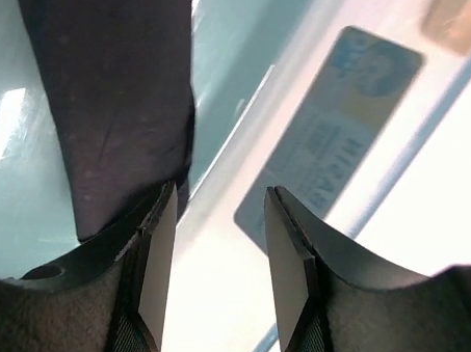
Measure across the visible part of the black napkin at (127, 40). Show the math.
Physical size ≈ 6.6 cm
Opposite edges: (38, 64), (190, 24)
Apparent size = √((190 − 38)² + (64 − 24)²) = 157 px
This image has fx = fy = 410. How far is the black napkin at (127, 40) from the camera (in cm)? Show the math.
Distance from the camera = focal length × physical size ÷ apparent size = 410 × 6.6 ÷ 157 = 17.2 cm
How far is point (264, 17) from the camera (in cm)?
21.0
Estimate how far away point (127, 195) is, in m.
0.20
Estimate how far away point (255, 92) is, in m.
0.23
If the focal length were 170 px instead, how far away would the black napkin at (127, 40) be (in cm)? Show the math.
Distance from the camera = focal length × physical size ÷ apparent size = 170 × 6.6 ÷ 157 = 7.1 cm
